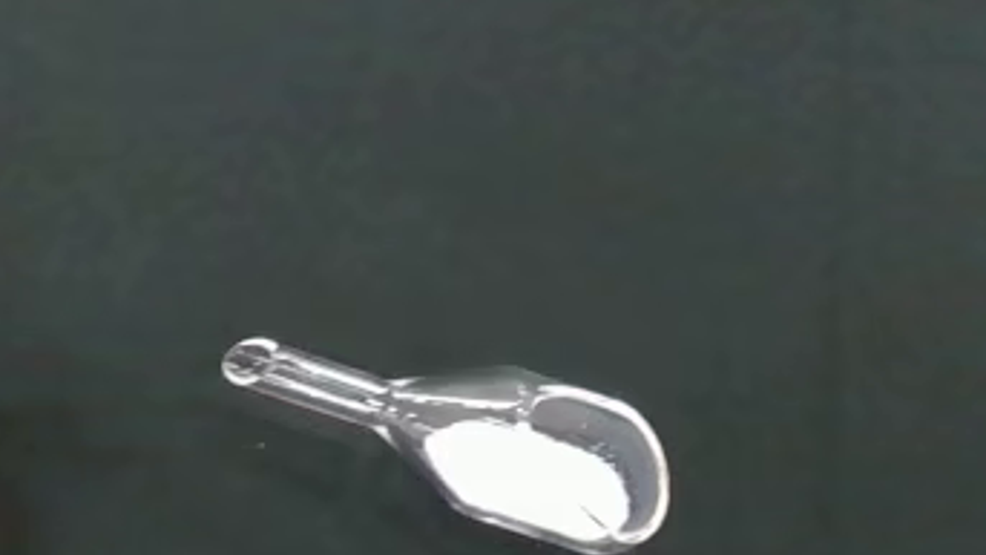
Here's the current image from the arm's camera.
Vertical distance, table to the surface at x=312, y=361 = 0.017 m.
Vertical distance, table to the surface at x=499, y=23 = 0.000 m.
